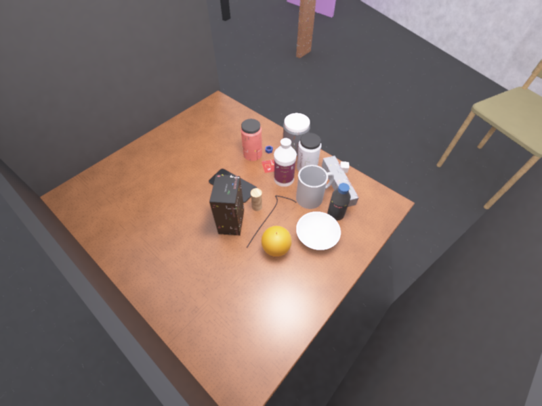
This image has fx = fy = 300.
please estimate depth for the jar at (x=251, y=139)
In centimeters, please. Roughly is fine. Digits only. 97
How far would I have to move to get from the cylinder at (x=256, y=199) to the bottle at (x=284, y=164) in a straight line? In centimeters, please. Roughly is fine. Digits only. 14
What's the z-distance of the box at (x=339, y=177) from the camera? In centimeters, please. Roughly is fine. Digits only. 96
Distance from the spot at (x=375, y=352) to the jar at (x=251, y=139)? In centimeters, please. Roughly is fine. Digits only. 79
